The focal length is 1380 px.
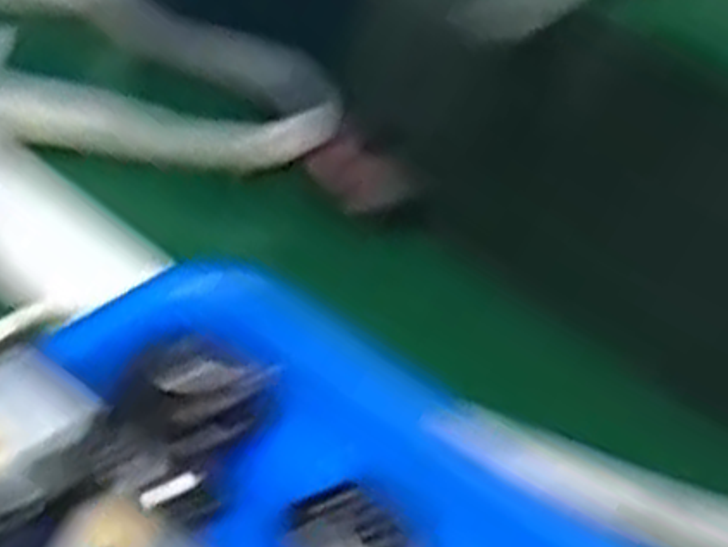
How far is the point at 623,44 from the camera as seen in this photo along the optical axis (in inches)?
43.11

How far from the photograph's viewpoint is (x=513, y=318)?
45.36 inches

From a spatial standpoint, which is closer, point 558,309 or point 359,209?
point 359,209

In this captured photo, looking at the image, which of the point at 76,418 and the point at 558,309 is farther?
the point at 558,309

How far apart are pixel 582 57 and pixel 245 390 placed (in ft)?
2.45

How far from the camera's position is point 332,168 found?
52.1 cm

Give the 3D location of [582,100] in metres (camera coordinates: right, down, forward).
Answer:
(0.172, -0.136, 1.113)

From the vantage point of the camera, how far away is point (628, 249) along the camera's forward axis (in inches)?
44.73

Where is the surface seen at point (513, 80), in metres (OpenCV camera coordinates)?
(0.118, -0.152, 1.110)

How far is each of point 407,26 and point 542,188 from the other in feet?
0.56

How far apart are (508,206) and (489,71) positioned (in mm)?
108

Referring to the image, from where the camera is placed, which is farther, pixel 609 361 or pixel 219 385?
pixel 609 361

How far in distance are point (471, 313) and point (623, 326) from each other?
4.89 inches

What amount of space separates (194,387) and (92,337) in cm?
3.4

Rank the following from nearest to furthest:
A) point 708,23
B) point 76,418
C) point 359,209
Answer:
point 76,418 → point 359,209 → point 708,23

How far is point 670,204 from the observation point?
1.12m

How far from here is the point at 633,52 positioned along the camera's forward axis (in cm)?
109.6

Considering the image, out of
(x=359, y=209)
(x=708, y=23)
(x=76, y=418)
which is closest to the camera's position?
(x=76, y=418)

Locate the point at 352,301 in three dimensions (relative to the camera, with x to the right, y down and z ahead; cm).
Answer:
(-0.9, 2.3, 114.1)

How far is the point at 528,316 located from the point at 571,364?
54 mm

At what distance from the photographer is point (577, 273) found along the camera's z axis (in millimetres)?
1141

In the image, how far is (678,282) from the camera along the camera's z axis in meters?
1.13

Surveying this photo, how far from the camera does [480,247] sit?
114.0 centimetres
